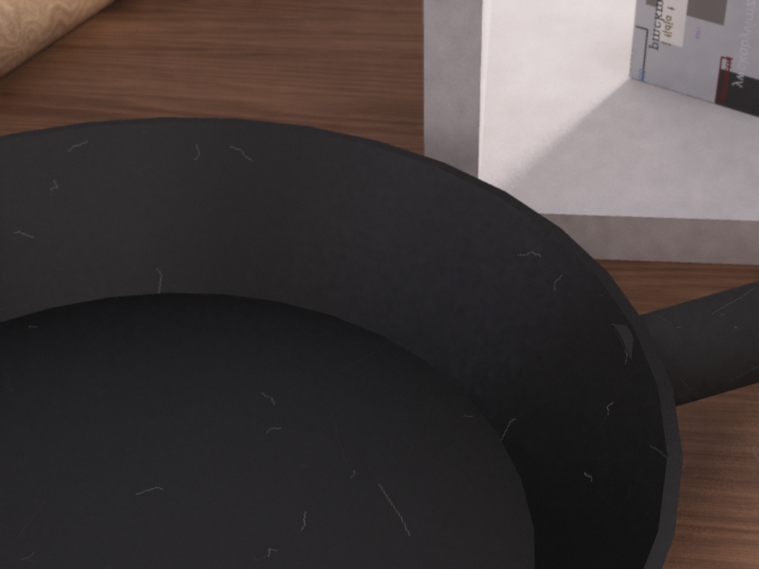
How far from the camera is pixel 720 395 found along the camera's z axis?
0.350 m

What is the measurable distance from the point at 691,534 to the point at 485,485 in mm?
48

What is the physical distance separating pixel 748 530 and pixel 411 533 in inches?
3.04

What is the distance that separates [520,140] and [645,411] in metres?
0.158

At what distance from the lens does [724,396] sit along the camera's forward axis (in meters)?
0.350

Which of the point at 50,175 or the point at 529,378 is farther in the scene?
the point at 50,175

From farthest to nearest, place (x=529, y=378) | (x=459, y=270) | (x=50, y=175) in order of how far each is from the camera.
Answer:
1. (x=50, y=175)
2. (x=459, y=270)
3. (x=529, y=378)

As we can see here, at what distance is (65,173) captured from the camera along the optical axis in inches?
14.86

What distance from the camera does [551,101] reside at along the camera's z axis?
1.459 feet

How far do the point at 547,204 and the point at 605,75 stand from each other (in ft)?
0.270

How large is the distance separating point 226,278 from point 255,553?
100 mm

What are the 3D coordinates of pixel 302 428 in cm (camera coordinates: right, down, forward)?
(-1.9, 3.6, 33.7)

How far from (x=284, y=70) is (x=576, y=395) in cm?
22.8

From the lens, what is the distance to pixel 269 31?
0.525 m

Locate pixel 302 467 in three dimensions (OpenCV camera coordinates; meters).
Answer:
(-0.018, 0.044, 0.326)

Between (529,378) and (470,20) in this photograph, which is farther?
(470,20)

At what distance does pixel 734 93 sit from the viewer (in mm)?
433

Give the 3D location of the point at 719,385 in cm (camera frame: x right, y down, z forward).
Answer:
(7.5, 2.2, 30.1)

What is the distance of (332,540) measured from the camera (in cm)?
30.7

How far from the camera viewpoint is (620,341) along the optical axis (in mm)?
303

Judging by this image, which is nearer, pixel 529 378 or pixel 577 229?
pixel 529 378

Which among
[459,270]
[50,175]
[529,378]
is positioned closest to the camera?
[529,378]

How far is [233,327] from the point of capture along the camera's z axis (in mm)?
370
